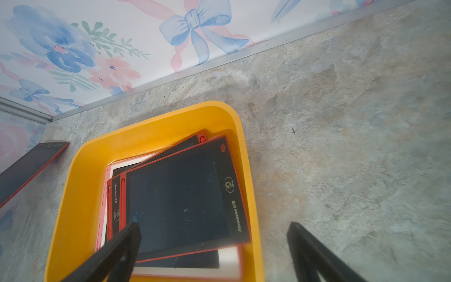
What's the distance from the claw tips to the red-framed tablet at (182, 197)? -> Around 16.3 centimeters
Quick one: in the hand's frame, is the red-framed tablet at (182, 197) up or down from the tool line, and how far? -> Down: 9.5 centimeters
